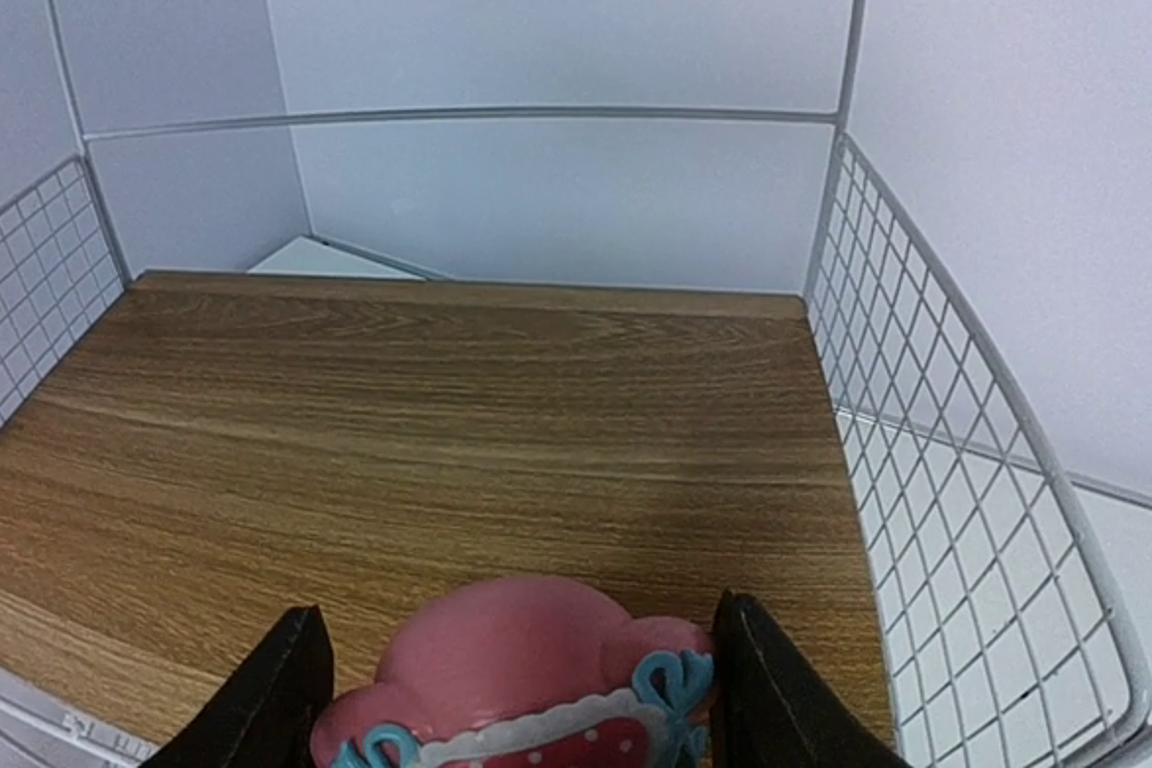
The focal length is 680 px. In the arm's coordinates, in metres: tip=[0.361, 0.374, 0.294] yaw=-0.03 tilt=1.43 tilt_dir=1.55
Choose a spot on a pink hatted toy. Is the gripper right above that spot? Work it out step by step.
Pink hatted toy: pixel (515, 670)
Going straight down, the gripper lands at: (516, 642)
Error right in the image ~ 0.001 m
Error up in the image ~ -0.015 m
Image right, in the arm's axes = (cos(yaw), sin(yaw)) = (cos(-0.03), sin(-0.03)) = (1.000, -0.030)
Image up, in the arm's axes = (-sin(yaw), cos(yaw)) = (0.030, 1.000)
Move = error right * image right + error up * image up = 0.001 * (1.000, -0.030) + (-0.015) * (0.030, 1.000) = (0.001, -0.015) m
New position = tip + move = (0.361, 0.374) + (0.001, -0.015) = (0.362, 0.359) m
Distance to move = sqrt(0.001**2 + (-0.015)**2) = 0.015 m
Lined up (within 0.02 m)? 0.015 < 0.02, so yes
